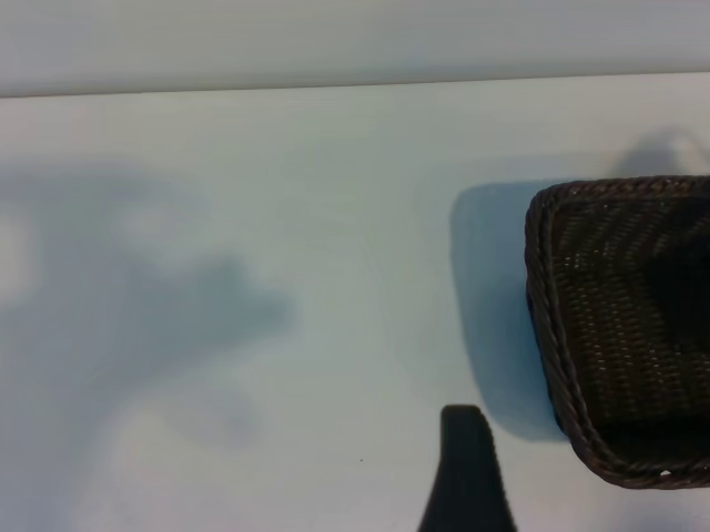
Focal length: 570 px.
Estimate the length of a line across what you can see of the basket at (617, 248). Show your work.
Physical size ≈ 21.9 cm
Edges: (617, 180), (617, 484)
Size in pixels = 484 - 180 = 304 px
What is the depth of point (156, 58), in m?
0.53
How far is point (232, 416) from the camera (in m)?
0.40
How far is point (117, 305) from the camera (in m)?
0.43
